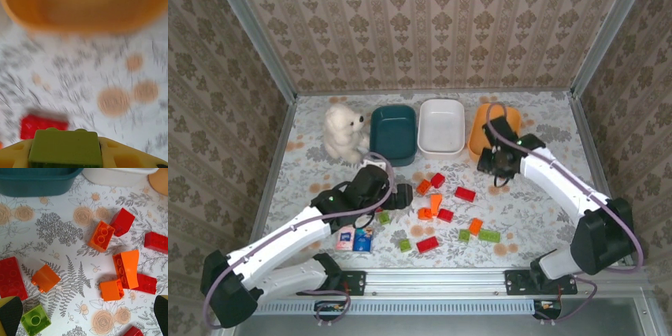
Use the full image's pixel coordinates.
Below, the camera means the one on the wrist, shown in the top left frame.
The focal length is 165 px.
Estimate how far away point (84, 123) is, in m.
0.221
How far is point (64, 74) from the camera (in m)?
0.220
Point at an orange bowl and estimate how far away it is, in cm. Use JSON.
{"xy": [90, 4], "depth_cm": 20.0}
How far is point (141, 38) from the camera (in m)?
0.196
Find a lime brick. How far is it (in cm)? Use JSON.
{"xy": [64, 149], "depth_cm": 7.3}
